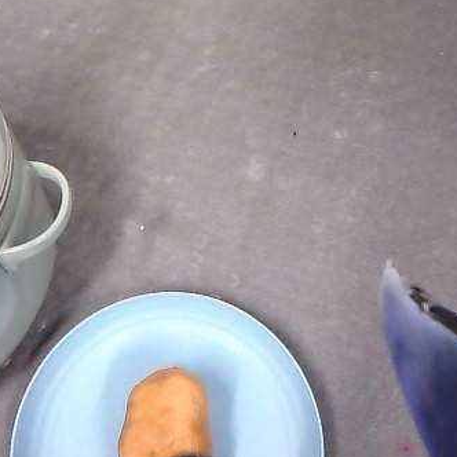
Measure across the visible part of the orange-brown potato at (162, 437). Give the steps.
True size ≈ 5.4 cm
Opposite edges: (120, 440), (210, 434)
Apparent size = √((210 − 120)² + (440 − 434)²) = 90 px
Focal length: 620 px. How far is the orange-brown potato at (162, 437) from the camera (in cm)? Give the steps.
Depth = focal length × true size ÷ apparent size = 620 × 5.4 ÷ 90 = 37.2 cm
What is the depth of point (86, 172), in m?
0.56
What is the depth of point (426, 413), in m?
0.11
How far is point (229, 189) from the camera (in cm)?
53.9
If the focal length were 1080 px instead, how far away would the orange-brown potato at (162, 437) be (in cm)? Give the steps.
Depth = focal length × true size ÷ apparent size = 1080 × 5.4 ÷ 90 = 64.8 cm
